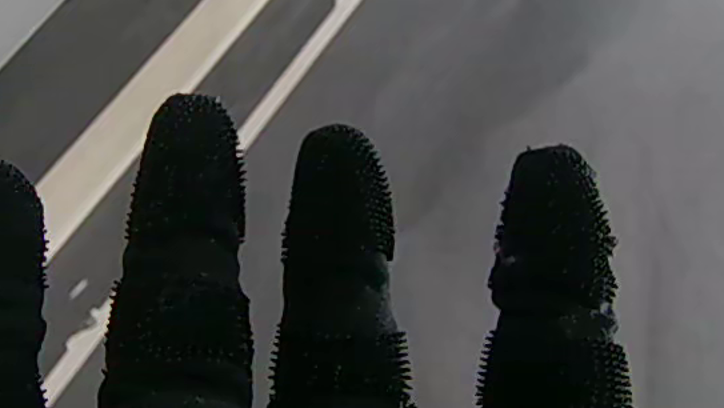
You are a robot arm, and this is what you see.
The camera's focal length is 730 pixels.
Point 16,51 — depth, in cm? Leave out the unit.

49.2

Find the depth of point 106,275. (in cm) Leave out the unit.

50.8

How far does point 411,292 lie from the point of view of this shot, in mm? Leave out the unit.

600

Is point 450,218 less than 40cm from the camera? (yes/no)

No.

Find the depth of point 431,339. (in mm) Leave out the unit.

603

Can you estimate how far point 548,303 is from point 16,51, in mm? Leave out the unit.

478

